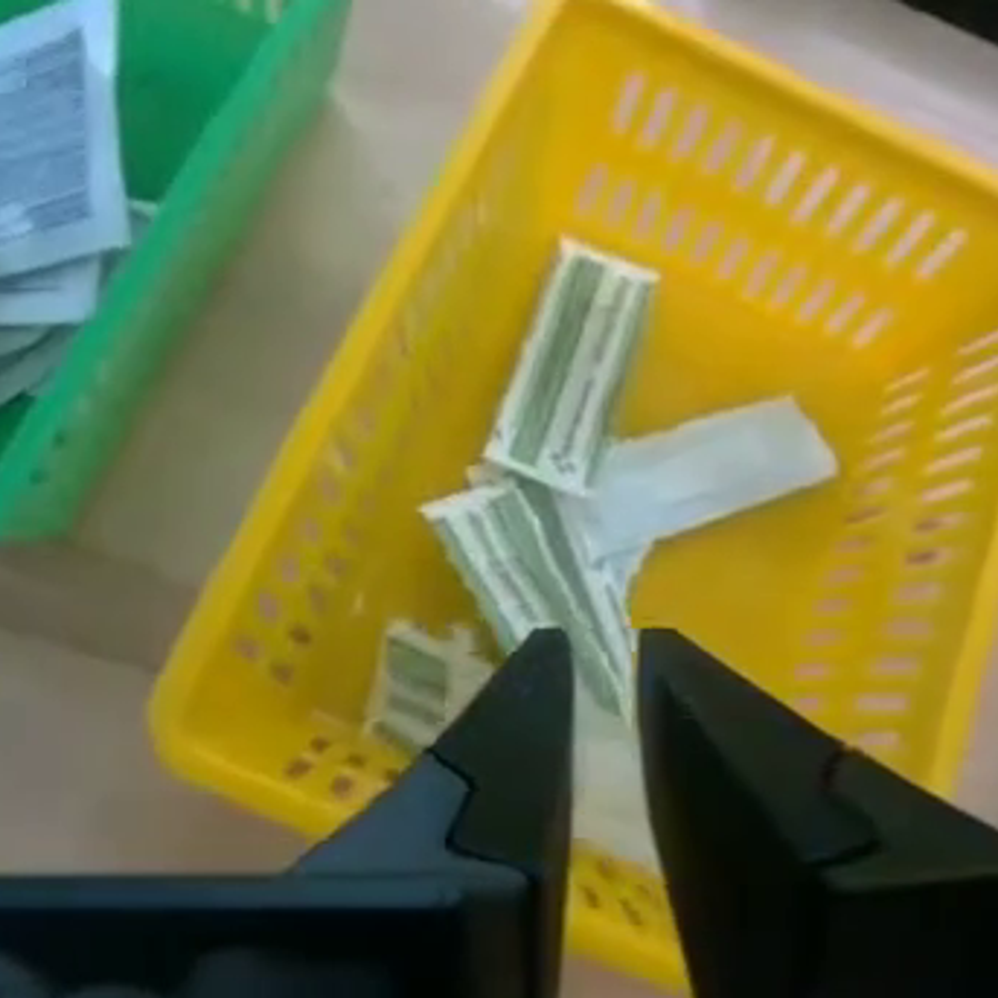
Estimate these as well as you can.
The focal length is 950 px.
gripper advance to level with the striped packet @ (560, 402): 4.1 inches.
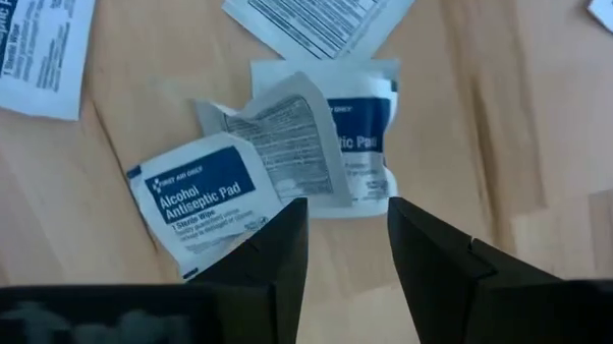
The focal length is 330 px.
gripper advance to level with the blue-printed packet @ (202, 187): 0.6 inches.
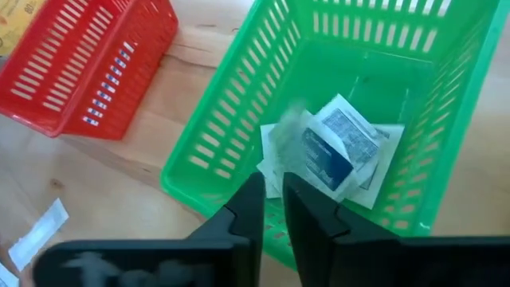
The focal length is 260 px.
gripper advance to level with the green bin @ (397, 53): 3.0 inches.
